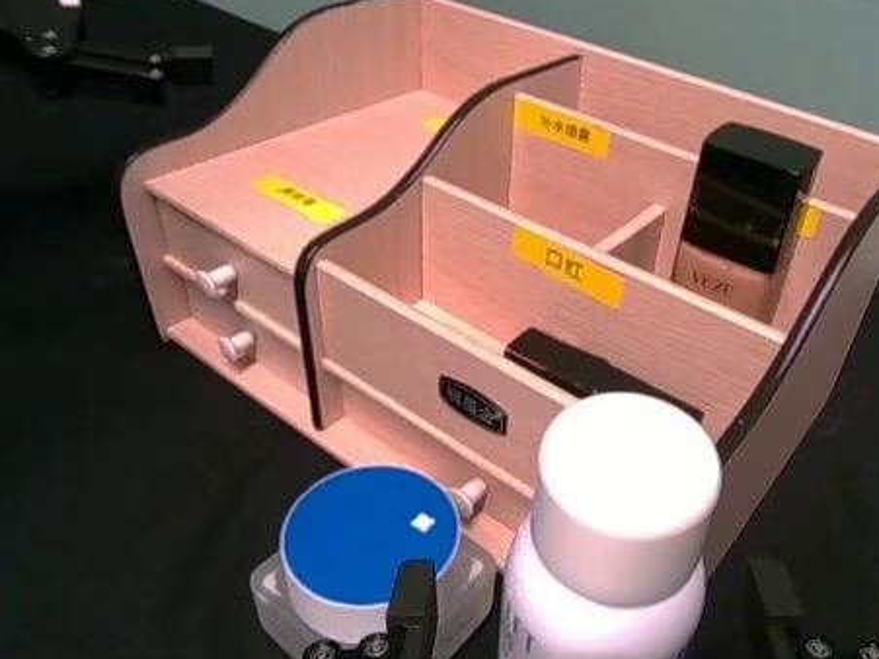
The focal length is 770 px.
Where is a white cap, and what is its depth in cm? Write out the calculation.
Position in the image: (628, 488)
Endpoints: (538, 474), (707, 522)
Size in the image = √((707 - 538)² + (522 - 474)²) = 176 px
Actual size ≈ 3.2 cm
Distance = focal length · actual size / size in the image = 770 · 3.2 / 176 = 14.0 cm
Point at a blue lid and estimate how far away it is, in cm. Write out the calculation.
Position in the image: (363, 521)
Endpoints: (291, 572), (446, 494)
Size in the image = √((446 - 291)² + (572 - 494)²) = 174 px
Actual size ≈ 5.1 cm
Distance = focal length · actual size / size in the image = 770 · 5.1 / 174 = 22.6 cm
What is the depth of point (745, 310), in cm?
28.4
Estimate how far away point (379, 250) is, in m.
0.307
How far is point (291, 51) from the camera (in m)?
0.363
